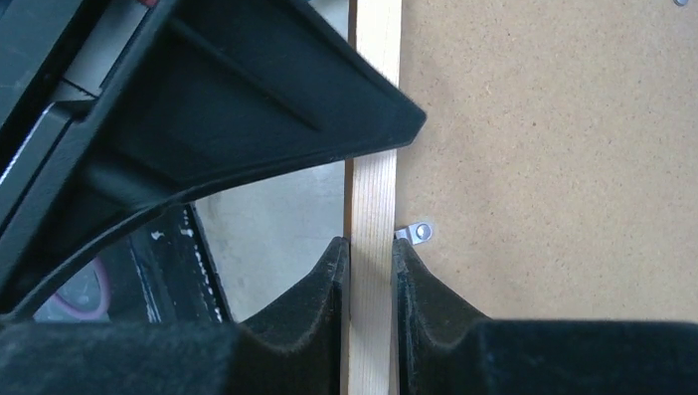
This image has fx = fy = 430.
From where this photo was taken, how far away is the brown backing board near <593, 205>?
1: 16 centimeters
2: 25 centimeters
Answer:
1
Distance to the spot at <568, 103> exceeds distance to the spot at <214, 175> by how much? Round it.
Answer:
3 centimeters
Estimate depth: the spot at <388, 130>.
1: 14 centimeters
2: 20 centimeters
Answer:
1
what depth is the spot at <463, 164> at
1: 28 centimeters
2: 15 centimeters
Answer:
2
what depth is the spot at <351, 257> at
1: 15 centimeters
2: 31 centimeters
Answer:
1
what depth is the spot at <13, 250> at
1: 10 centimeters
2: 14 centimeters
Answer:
1
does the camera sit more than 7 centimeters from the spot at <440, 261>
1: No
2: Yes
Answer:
2
